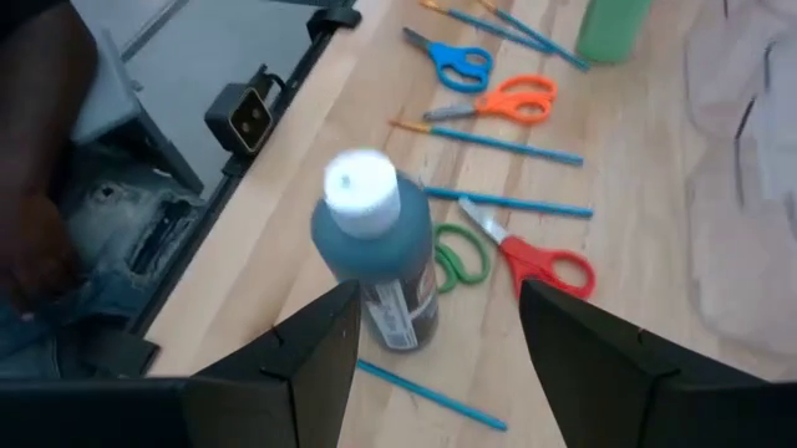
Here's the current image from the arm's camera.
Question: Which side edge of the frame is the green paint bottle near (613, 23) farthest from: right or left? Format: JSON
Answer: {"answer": "left"}

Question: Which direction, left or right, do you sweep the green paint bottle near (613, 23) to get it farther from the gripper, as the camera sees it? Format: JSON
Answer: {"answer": "right"}

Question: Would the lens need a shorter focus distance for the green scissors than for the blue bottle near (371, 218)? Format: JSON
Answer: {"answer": "no"}

